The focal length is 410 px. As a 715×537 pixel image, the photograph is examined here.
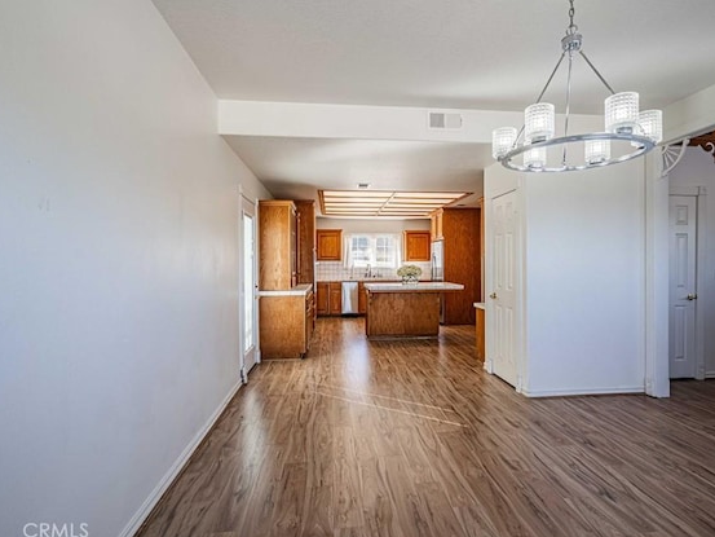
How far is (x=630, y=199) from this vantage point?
379 centimetres

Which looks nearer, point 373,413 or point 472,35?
point 472,35

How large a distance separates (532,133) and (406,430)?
226 centimetres

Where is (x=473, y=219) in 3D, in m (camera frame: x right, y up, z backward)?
(2.42, 1.02, -8.27)

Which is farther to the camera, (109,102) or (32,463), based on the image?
(109,102)

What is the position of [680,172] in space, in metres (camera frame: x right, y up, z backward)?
(3.52, 1.04, -4.23)

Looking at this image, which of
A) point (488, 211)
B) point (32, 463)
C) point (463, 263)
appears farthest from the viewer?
point (463, 263)

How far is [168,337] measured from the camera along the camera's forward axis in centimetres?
241

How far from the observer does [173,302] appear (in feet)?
8.18

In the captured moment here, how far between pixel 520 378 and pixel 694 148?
314cm

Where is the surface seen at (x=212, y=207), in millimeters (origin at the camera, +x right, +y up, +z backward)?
(-1185, 501, -3398)

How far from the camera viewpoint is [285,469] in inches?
100

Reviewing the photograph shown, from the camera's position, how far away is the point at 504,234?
4.28 m

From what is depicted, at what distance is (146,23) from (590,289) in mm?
4013

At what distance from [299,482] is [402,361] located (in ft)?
10.2

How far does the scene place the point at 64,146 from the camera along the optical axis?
1.50 m

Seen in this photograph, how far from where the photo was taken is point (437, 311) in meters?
6.96

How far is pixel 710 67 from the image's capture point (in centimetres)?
285

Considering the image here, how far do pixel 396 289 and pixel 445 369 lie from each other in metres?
2.02

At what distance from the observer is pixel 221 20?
2.39m

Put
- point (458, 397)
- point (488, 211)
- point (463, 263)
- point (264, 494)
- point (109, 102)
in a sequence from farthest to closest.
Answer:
1. point (463, 263)
2. point (488, 211)
3. point (458, 397)
4. point (264, 494)
5. point (109, 102)

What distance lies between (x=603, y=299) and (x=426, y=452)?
2.39 m
